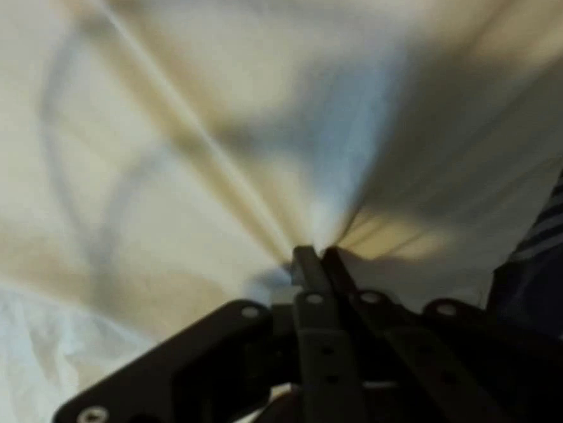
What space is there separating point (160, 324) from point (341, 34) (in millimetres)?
151

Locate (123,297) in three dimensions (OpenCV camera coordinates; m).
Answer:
(-0.078, 0.043, 0.223)

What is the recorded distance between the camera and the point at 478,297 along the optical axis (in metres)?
0.19

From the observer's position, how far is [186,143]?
187 mm

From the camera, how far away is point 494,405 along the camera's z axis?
8.2 cm

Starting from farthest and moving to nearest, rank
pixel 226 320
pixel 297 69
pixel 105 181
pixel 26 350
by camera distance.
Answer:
pixel 26 350
pixel 105 181
pixel 297 69
pixel 226 320

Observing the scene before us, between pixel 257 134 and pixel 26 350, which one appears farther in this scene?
pixel 26 350

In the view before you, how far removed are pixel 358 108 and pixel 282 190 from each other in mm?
42

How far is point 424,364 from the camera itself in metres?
0.10

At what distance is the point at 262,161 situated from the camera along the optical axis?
0.18 m

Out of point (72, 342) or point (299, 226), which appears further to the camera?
point (72, 342)

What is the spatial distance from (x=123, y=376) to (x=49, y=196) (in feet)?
0.50

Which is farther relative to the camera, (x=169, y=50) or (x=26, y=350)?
(x=26, y=350)

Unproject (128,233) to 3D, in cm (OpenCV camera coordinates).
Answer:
(-7.2, 1.0, 21.5)

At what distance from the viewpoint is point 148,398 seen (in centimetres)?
8.8

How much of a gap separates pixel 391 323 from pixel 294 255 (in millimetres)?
56

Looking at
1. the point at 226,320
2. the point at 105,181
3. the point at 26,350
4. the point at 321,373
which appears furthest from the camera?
the point at 26,350

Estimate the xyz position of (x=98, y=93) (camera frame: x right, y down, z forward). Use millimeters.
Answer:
(-77, -50, 191)

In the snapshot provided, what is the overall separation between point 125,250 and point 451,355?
0.531 feet

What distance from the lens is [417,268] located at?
182mm

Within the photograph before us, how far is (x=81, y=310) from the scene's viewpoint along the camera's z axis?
23.1cm

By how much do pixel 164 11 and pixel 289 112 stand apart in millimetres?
60

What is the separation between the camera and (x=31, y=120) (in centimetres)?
20.5
